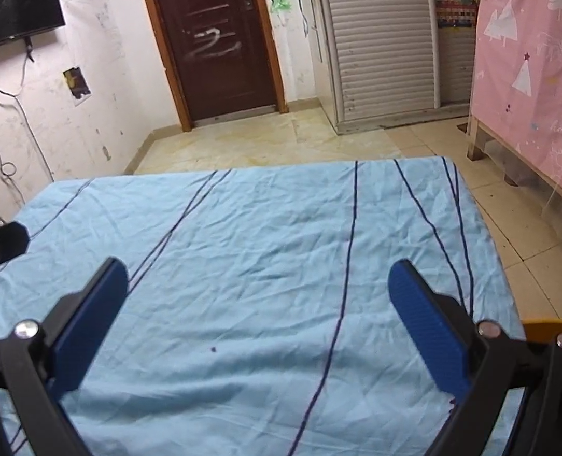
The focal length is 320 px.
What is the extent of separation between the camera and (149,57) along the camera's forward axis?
2.130 m

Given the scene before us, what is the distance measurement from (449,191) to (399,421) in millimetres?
205

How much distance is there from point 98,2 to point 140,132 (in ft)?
3.684

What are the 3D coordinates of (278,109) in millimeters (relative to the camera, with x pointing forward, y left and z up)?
(2502, 16, 974)

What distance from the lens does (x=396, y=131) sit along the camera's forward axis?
1.946 metres

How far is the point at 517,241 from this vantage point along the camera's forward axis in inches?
42.49

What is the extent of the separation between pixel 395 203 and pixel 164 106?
2.611 m

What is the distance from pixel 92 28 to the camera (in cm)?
157.7

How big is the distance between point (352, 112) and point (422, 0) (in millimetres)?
894

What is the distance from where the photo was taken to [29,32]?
917 millimetres

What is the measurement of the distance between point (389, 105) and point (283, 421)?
6.912ft

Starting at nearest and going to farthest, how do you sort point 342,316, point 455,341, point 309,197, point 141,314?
point 455,341 < point 342,316 < point 141,314 < point 309,197

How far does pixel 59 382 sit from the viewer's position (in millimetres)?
61

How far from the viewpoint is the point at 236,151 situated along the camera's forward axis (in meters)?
2.104

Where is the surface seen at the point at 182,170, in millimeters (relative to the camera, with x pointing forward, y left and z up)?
(2024, 651, 371)

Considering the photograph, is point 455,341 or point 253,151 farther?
point 253,151

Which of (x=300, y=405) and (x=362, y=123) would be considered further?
(x=362, y=123)

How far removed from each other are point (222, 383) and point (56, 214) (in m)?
0.338

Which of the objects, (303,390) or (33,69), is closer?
(303,390)

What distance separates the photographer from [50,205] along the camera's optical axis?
0.371m

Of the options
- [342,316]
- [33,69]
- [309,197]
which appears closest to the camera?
[342,316]

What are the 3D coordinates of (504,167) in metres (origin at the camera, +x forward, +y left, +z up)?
(1.339, -1.167, 0.256)

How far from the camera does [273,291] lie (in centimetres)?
22.3
